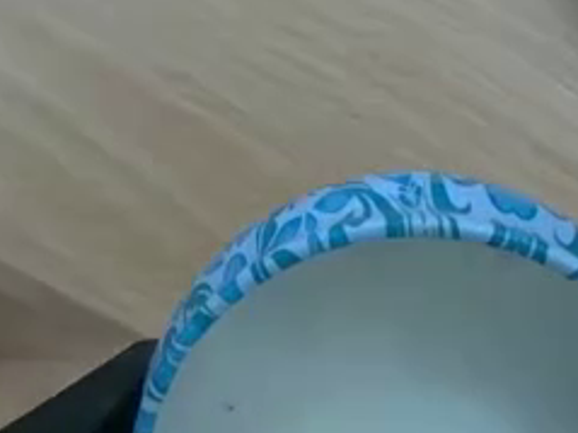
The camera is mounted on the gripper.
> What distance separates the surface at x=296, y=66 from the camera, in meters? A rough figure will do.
It's roughly 0.12 meters from the lens.
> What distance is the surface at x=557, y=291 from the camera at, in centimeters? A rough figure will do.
Roughly 7 centimeters.
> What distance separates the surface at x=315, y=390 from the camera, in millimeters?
I'd estimate 79 millimeters.
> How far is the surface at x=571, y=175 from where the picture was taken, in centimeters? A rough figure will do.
The surface at x=571, y=175 sits about 12 centimeters away.
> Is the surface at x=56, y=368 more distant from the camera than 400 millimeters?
no
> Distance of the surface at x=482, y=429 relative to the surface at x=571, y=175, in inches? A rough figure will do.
roughly 2 inches
